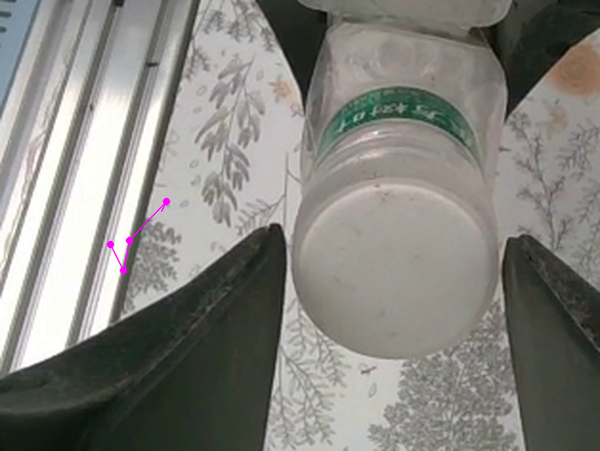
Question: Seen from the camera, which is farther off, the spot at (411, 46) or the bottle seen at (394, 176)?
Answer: The spot at (411, 46).

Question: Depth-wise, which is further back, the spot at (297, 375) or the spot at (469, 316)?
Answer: The spot at (297, 375).

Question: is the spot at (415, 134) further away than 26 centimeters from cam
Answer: No.

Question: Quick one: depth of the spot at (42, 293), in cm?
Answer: 43.1 centimeters.

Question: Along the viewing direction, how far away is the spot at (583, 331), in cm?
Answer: 9.2 centimeters.

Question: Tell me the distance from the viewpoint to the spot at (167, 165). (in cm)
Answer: 45.4 centimeters.

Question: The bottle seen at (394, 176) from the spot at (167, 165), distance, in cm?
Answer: 33.2 centimeters.

